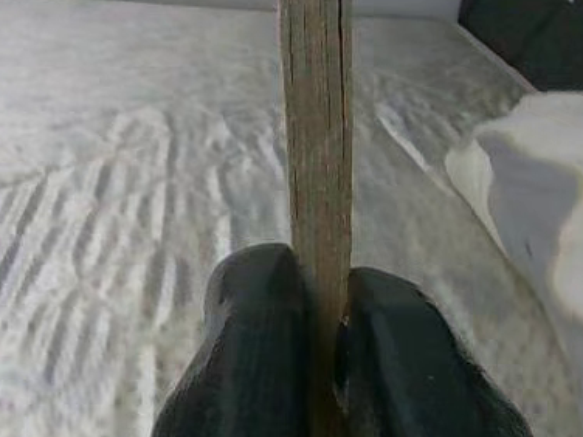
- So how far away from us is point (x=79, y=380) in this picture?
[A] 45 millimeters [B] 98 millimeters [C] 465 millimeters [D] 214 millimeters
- C
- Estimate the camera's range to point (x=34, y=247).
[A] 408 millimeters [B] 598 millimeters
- B
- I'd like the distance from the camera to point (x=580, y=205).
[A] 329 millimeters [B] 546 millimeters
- B
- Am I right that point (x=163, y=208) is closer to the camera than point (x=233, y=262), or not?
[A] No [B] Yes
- A
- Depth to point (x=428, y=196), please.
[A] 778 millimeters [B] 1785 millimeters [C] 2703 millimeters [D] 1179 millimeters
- A
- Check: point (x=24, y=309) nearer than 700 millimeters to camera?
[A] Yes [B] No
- A
